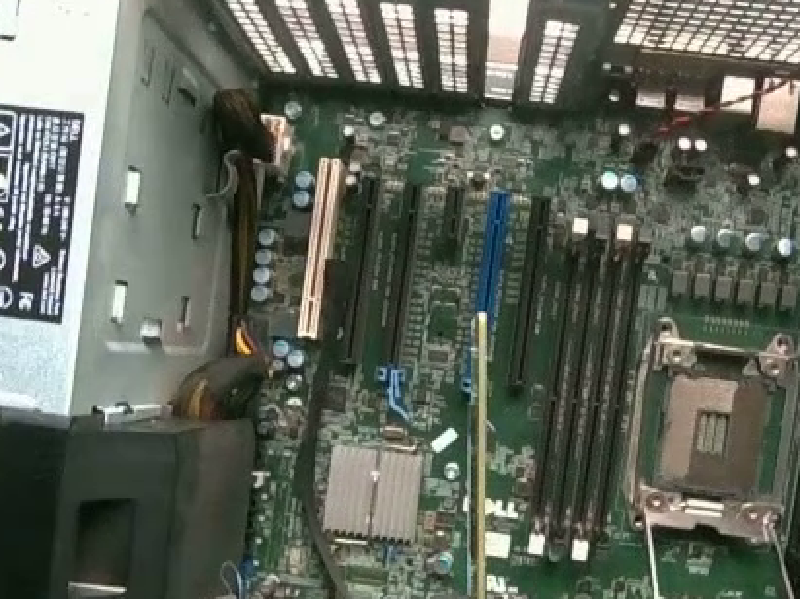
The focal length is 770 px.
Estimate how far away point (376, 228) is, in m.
0.370
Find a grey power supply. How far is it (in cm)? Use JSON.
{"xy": [2, 199], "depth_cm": 23.2}
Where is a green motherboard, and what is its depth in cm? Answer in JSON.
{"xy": [596, 491], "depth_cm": 36.9}
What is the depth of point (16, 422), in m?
0.232
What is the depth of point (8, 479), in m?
0.232
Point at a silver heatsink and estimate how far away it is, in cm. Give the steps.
Position in the image: (374, 493)
Edges: (367, 538), (378, 443)
Apparent size = √((378 − 367)² + (538 − 443)²) = 96 px
Real size ≈ 4.6 cm
Depth = focal length × real size / apparent size = 770 × 4.6 / 96 = 36.9 cm
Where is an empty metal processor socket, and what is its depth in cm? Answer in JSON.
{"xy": [717, 436], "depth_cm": 36.7}
